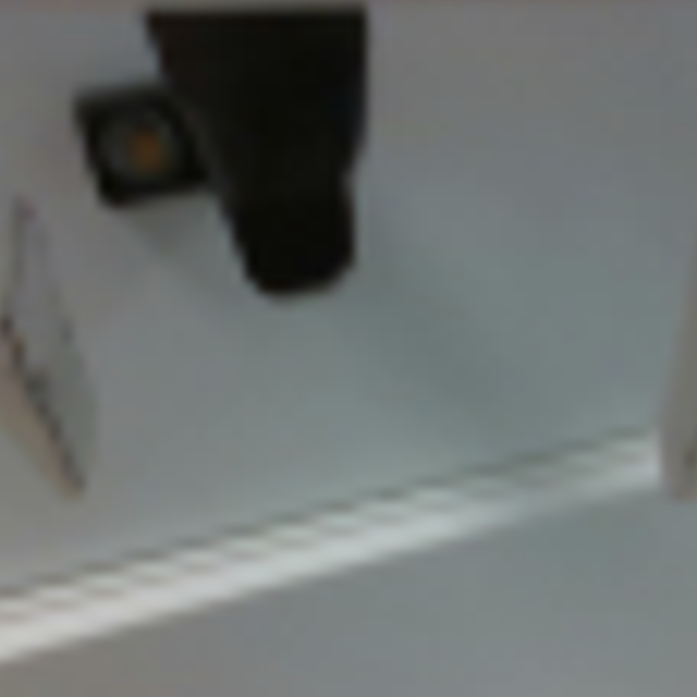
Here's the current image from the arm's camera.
Prompt: Which one is farther, camera-wise: the spot at pixel (x=91, y=299) or the spot at pixel (x=531, y=483)? Answer in JSON.
Response: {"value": "spot at pixel (x=531, y=483)"}

Prompt: Looking at this photo, what's the depth of the spot at pixel (x=666, y=531), in inches? Answer in JSON.
Response: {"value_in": 13.4}

Prompt: What's the z-distance of the spot at pixel (x=226, y=470) from the camera, in inches? Answer in JSON.
Response: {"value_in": 12.1}

Prompt: I need to know which of the spot at pixel (x=262, y=336) and the spot at pixel (x=544, y=617) is farther from the camera. Answer in JSON.
Response: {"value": "spot at pixel (x=544, y=617)"}

Prompt: Along the viewing direction, how far away is the spot at pixel (x=678, y=519), in inches? Answer in JSON.
Response: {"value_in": 13.4}

Prompt: Estimate the true distance between the spot at pixel (x=531, y=483) and the spot at pixel (x=666, y=531). Give it in inches. Answer in JSON.
Response: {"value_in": 1.7}

